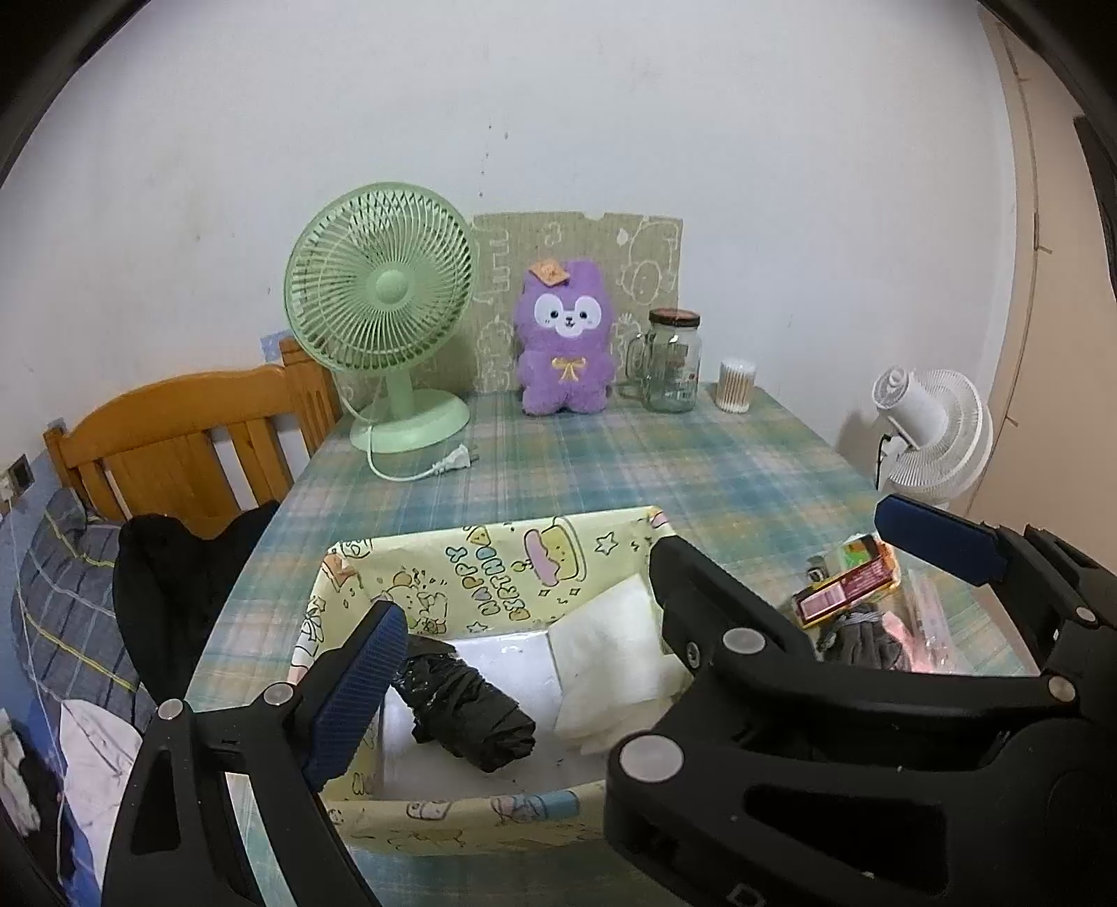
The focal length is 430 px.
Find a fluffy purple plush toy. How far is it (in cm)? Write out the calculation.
Position in the image: (564, 322)
Opposite edges: (519, 339), (609, 335)
Apparent size = √((609 - 519)² + (339 - 335)²) = 90 px
Actual size ≈ 12.4 cm
Depth = focal length · actual size / apparent size = 430 · 12.4 / 90 = 59.2 cm
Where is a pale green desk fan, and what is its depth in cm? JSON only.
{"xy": [382, 272], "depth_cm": 36.3}
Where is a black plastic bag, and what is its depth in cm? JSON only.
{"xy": [479, 722], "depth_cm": 19.2}
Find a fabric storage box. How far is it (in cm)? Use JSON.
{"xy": [494, 580], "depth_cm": 24.7}
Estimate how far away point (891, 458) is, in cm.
65.4
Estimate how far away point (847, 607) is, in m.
0.236
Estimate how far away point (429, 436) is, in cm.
52.9
